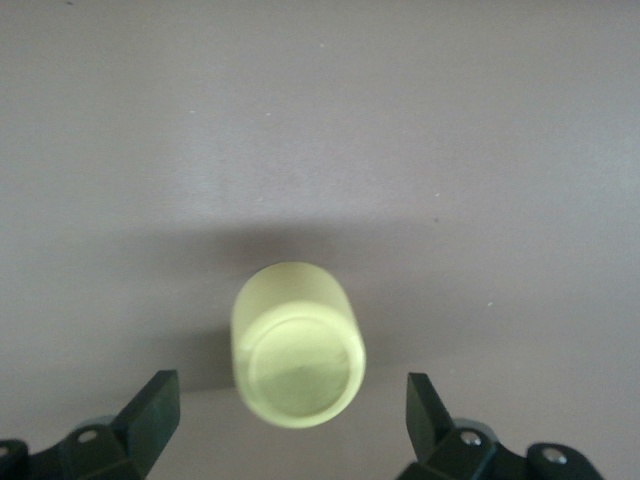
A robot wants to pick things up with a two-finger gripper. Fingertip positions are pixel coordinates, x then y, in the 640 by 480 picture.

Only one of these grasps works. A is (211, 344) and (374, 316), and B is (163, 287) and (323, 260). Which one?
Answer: A

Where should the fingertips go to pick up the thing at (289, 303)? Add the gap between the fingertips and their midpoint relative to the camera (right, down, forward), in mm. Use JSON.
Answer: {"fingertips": [[216, 350], [370, 321]], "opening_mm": 79, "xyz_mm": [-14, 48, 195]}

